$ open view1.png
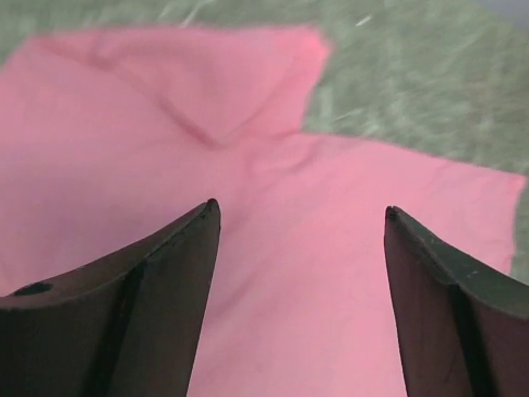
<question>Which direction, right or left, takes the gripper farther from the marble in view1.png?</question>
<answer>left</answer>
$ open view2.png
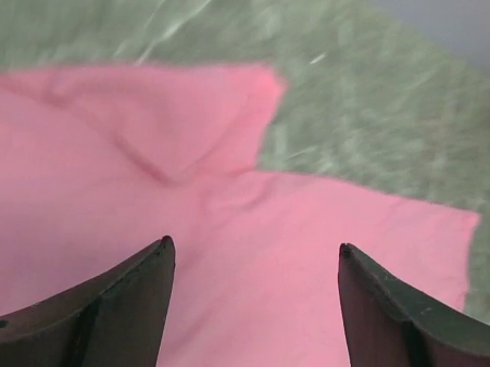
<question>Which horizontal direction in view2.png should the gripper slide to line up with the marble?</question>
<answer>right</answer>
